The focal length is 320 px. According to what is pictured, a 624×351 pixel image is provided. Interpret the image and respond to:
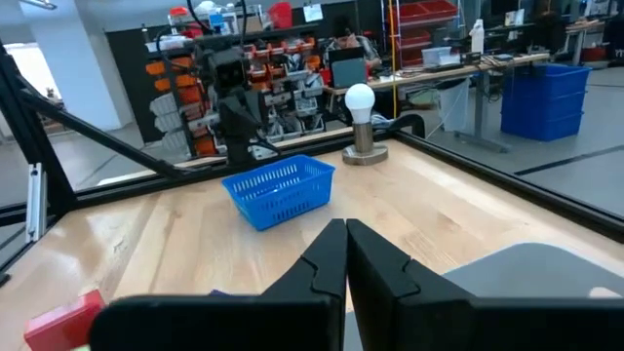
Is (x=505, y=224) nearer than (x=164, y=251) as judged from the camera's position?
Yes

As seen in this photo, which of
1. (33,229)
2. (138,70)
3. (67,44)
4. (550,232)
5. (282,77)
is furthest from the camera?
(67,44)

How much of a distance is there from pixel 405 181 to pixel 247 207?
10.63 inches

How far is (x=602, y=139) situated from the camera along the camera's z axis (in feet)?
8.079

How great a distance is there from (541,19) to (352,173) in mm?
4095

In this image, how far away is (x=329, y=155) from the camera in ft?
2.366

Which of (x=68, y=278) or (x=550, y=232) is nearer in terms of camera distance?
(x=550, y=232)

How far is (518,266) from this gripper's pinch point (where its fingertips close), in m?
0.192

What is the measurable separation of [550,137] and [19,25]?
587.9 centimetres

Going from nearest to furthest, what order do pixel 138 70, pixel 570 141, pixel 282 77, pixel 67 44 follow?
1. pixel 282 77
2. pixel 570 141
3. pixel 138 70
4. pixel 67 44

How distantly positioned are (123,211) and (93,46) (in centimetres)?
458.6

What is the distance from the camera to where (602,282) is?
19.8cm

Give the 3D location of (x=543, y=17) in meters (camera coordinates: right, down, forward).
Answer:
(2.521, -1.753, 3.443)

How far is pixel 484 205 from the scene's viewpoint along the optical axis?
0.433m

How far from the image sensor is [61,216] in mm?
611

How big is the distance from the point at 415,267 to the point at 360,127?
0.587 metres

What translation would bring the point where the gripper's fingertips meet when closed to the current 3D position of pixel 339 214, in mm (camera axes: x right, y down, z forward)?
(28, 36, 362)

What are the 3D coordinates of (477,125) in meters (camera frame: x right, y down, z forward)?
(1.435, -0.454, 2.765)

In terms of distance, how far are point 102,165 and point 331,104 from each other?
2.487 metres

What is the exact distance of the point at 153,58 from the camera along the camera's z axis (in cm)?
238.9

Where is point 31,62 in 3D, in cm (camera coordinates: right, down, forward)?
(-357.2, -144.6, 398.6)

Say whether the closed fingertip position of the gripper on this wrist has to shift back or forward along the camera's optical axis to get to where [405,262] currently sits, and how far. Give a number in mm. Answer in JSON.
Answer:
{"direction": "back", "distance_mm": 38}

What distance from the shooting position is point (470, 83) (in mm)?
2851

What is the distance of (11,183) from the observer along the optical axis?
2.981 m

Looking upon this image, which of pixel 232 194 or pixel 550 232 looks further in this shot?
pixel 232 194

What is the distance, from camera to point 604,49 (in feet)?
12.662

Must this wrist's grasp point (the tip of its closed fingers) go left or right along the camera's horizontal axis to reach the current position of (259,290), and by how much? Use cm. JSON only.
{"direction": "left", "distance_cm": 6.9}
